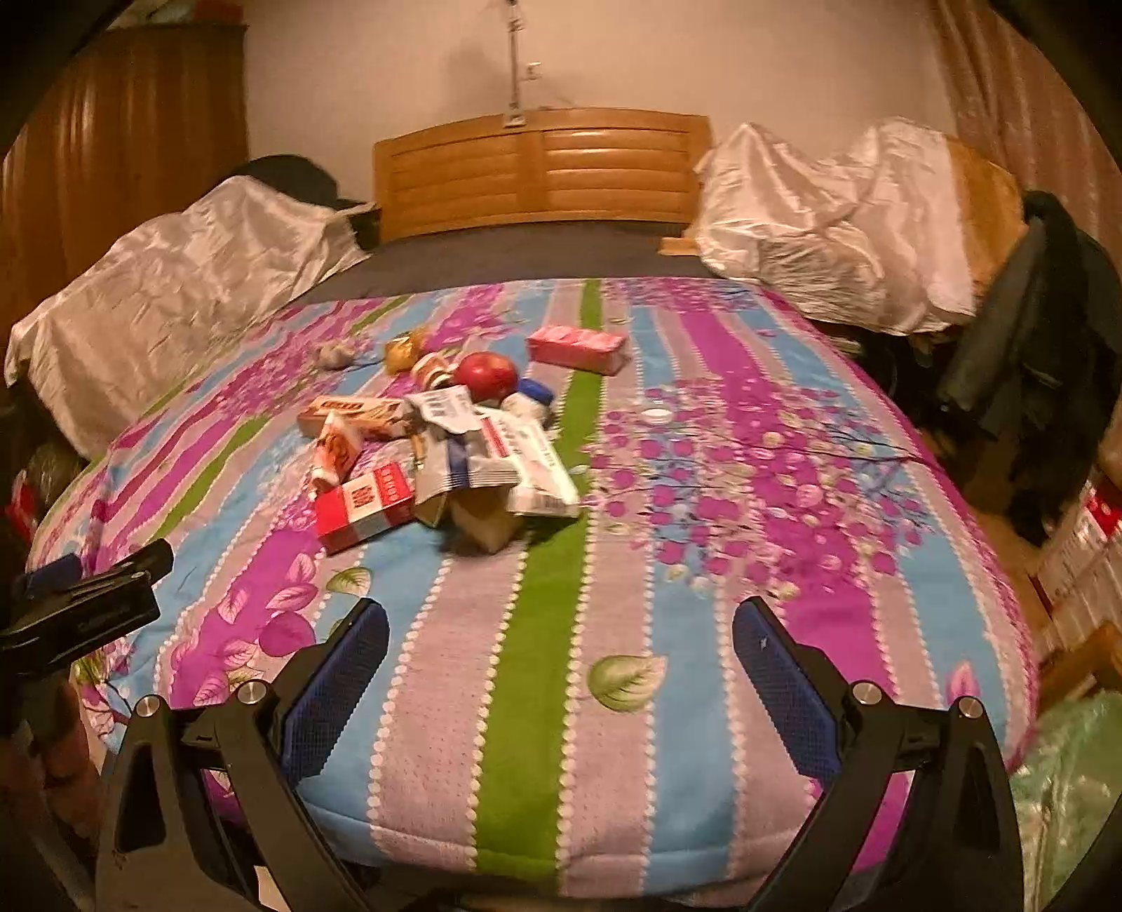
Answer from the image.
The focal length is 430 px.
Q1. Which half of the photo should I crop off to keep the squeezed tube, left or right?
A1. right

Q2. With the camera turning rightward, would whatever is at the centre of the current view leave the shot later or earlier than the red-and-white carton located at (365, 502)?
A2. later

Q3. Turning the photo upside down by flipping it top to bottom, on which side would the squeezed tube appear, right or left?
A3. left

